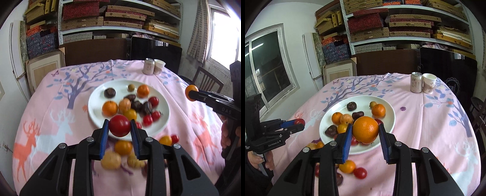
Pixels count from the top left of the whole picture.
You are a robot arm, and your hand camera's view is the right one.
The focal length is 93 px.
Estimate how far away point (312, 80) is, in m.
1.340
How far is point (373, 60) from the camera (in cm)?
115.0
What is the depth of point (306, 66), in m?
1.181
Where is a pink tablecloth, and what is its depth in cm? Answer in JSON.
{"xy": [433, 120], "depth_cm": 24.8}
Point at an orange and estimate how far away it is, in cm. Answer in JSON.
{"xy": [365, 131], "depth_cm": 10.7}
